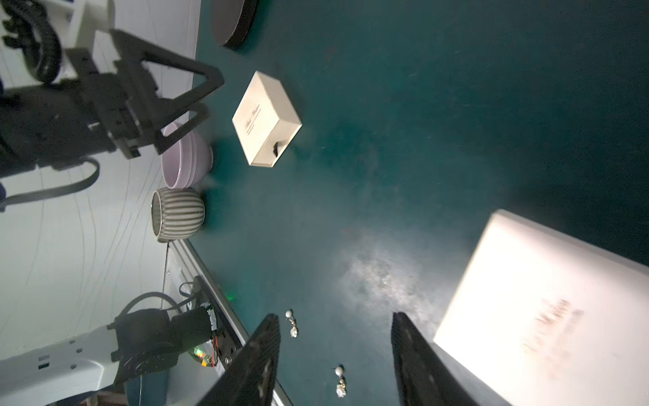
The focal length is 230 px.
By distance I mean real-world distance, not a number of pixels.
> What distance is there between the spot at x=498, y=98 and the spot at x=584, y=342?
Best guess: 5.6 inches.
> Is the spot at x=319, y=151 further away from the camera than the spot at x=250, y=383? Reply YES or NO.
YES
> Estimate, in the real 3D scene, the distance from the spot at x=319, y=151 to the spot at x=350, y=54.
It's about 4.0 inches.
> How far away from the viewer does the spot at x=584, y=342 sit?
Depth: 4.4 inches.
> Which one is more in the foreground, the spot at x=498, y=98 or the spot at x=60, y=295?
Looks like the spot at x=498, y=98.
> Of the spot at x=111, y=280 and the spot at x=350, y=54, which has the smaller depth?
That would be the spot at x=350, y=54.
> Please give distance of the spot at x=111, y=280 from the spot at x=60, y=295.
roughly 3.4 inches
